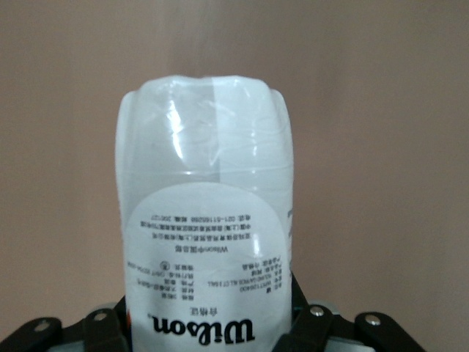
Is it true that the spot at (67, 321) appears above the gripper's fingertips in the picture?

no

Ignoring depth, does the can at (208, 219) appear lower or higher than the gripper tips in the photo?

higher

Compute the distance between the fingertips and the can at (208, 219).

81 millimeters

